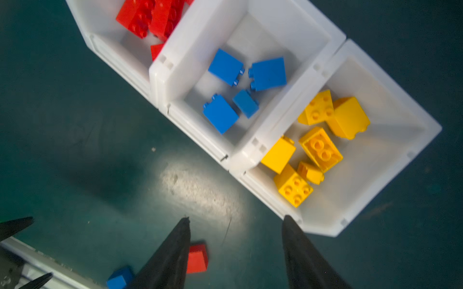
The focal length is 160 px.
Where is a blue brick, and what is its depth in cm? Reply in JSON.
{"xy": [225, 67], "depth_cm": 21.6}
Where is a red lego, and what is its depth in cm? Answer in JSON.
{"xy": [196, 266], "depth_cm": 25.9}
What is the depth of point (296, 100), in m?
0.16
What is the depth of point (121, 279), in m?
0.27
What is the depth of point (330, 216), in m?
0.18
